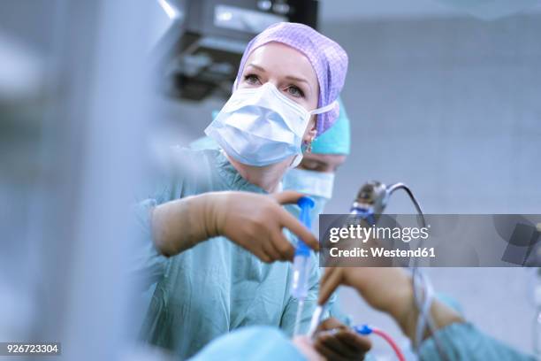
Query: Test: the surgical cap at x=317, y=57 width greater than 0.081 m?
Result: yes
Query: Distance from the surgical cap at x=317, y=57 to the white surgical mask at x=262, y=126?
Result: ~0.14 m
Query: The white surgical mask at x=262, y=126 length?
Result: ~0.19 m
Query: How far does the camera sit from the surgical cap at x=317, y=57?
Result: ~1.51 m
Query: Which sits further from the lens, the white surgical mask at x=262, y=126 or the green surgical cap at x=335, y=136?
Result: the green surgical cap
